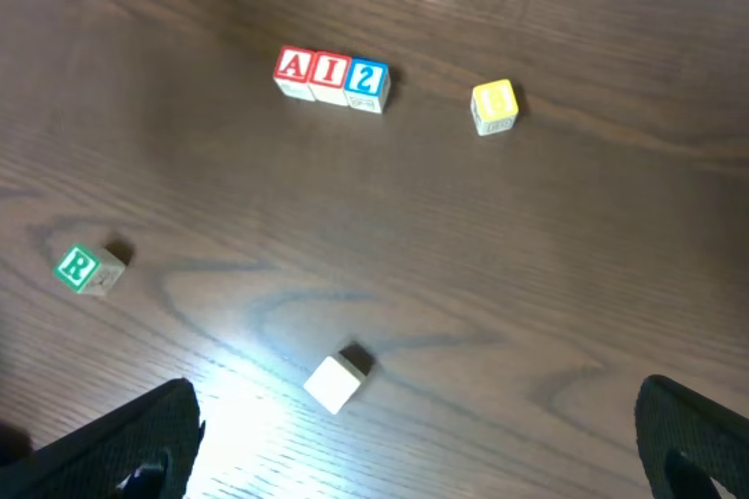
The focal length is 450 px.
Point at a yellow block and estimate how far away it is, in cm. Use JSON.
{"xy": [493, 94], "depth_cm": 35.3}
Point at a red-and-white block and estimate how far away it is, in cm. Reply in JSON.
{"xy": [296, 63], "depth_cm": 36.6}
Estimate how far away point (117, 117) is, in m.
0.40
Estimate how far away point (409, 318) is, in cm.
36.0
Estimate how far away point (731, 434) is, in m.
0.07
